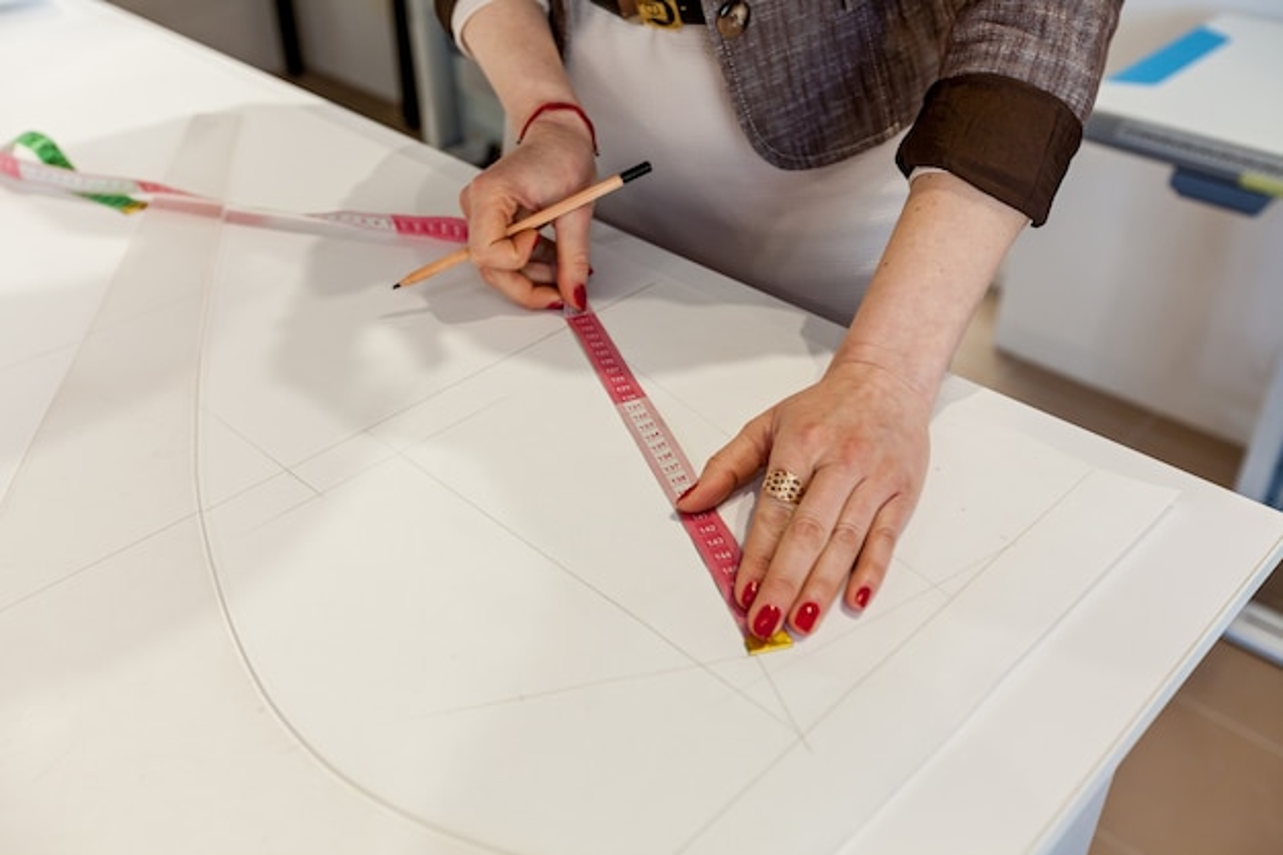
Okay, and how long is the pencil near (531, 222)? Use cm. Round it. -> 18
Set the gripper width for the pink measuring tape near (669, 468): how wide is it? Use cm. Round it. -> 2
What distance is the pencil near (531, 222) from the camera at? Use cm. Round it. -> 118
depth from camera for the red string bracelet
Use cm. Round it. -> 127
How much is the distance from the pencil near (531, 222) to the pink measuring tape near (669, 468)? Use cm. Round it. -> 22
